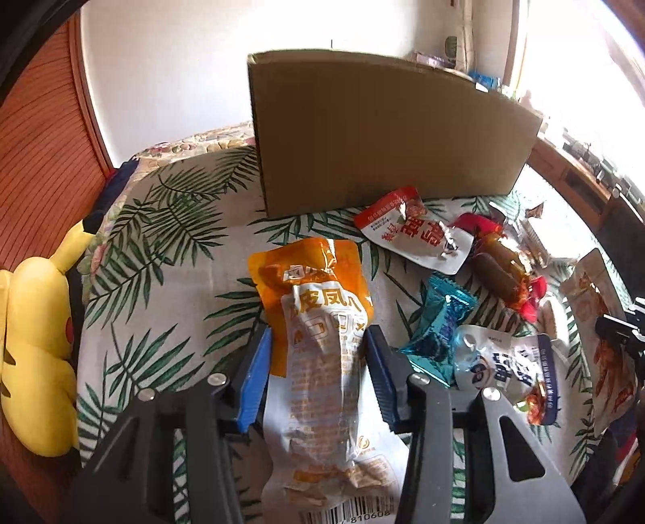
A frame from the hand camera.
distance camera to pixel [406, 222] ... 7 inches
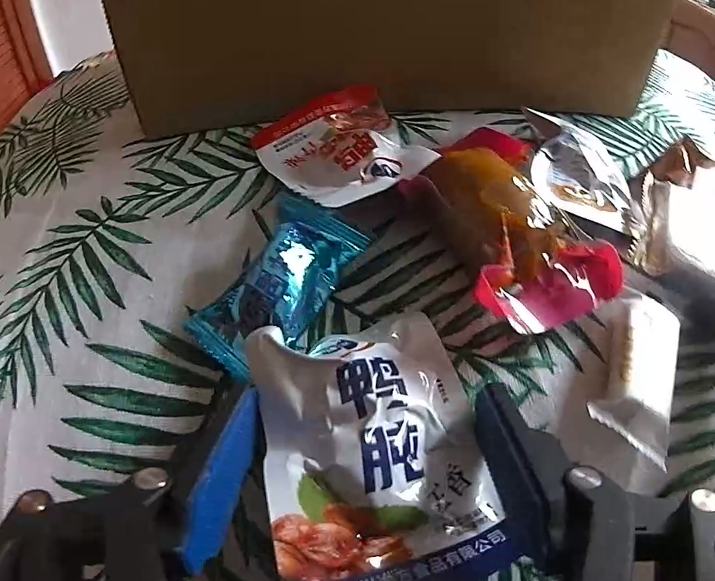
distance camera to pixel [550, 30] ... 7 inches
